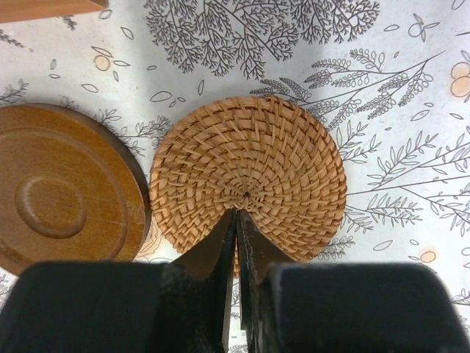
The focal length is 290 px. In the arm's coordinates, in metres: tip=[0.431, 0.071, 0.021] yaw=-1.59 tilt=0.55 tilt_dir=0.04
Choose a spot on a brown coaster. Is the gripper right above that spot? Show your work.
Brown coaster: pixel (74, 196)
Spot straight below the gripper: (237, 208)
Gap right in the picture: about -0.090 m
Gap up in the picture: about 0.007 m
Picture right, in the arm's axes = (cos(yaw), sin(yaw)) = (cos(-1.59), sin(-1.59)) = (-0.019, -1.000)
Picture up, in the arm's axes = (-sin(yaw), cos(yaw)) = (1.000, -0.019)
Move = gap right * picture right + gap up * picture up = -0.090 * (-0.019, -1.000) + 0.007 * (1.000, -0.019) = (0.009, 0.090) m
New position = tip + move = (0.431, 0.071) + (0.009, 0.090) = (0.440, 0.161) m
Length of the move = sqrt(0.009^2 + 0.090^2) = 0.090 m
Lined up (within 0.02 m)? 0.090 >= 0.02, so no
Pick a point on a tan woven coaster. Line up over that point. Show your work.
Tan woven coaster: pixel (255, 154)
Spot straight below the gripper: (237, 208)
Gap right in the picture: about 0.009 m
Gap up in the picture: about 0.030 m
Picture right, in the arm's axes = (cos(yaw), sin(yaw)) = (cos(-1.59), sin(-1.59)) = (-0.019, -1.000)
Picture up, in the arm's axes = (-sin(yaw), cos(yaw)) = (1.000, -0.019)
Move = gap right * picture right + gap up * picture up = 0.009 * (-0.019, -1.000) + 0.030 * (1.000, -0.019) = (0.030, -0.010) m
New position = tip + move = (0.431, 0.071) + (0.030, -0.010) = (0.461, 0.061) m
Length of the move = sqrt(0.030^2 + (-0.010)^2) = 0.032 m
Lined up already (within 0.02 m)? 0.032 >= 0.02, so no
